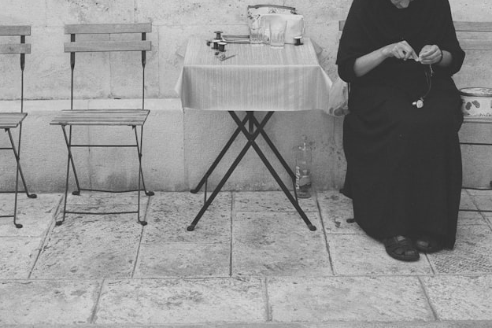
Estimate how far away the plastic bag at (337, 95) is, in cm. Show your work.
Edges: (340, 78), (337, 116)
Actual size ≈ 23.3 cm
Size in the image = √((340 − 337)² + (116 − 78)²) = 38 px
Focal length ≈ 920 px
Depth = focal length × actual size ÷ size in the image = 920 × 23.3 ÷ 38 = 564.1 cm
